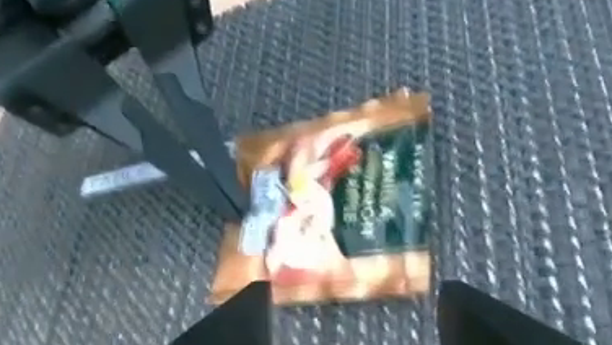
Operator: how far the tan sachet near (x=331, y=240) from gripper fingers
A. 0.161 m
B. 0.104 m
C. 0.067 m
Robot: C.
